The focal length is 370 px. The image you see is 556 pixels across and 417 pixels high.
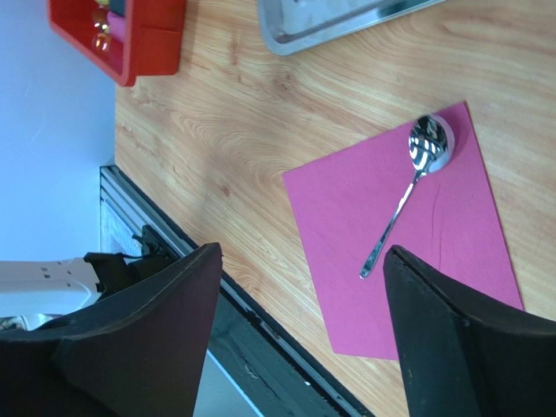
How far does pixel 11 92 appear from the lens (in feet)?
2.09

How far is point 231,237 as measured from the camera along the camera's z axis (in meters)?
0.50

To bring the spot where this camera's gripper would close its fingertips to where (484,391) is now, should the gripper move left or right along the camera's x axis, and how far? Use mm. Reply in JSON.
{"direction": "right", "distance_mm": 28}

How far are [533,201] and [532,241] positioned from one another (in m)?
0.03

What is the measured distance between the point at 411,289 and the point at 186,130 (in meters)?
0.48

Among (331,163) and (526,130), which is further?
(331,163)

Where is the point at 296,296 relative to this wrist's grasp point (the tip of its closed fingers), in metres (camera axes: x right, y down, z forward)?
(0.013, 0.084, 0.280)

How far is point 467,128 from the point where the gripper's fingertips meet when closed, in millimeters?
181

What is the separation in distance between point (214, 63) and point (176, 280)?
16.05 inches

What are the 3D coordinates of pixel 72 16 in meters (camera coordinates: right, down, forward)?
(-0.333, -0.312, 0.622)

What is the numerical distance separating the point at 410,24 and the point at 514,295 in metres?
0.21

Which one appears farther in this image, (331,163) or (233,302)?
(233,302)

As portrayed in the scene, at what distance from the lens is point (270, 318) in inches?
18.80

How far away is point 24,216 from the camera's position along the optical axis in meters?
0.76

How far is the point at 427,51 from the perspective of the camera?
268 millimetres

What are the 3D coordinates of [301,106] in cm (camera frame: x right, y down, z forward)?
(2.4, -10.1, 36.9)

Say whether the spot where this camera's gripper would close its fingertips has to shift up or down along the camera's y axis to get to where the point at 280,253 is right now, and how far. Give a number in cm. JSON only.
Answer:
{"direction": "down", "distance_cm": 3.5}

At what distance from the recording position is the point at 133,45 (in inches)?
17.39

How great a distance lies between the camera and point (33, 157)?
71.3 centimetres

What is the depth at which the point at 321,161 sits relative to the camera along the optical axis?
0.36 meters

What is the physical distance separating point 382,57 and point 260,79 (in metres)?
0.15

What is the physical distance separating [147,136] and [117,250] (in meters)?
0.31

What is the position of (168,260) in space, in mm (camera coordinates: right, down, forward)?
(-176, 85, 619)

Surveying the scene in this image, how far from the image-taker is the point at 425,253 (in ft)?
0.98

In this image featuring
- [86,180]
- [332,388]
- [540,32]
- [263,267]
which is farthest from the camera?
[86,180]

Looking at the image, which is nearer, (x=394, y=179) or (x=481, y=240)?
(x=481, y=240)

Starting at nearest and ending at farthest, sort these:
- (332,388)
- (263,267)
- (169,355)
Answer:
1. (169,355)
2. (332,388)
3. (263,267)
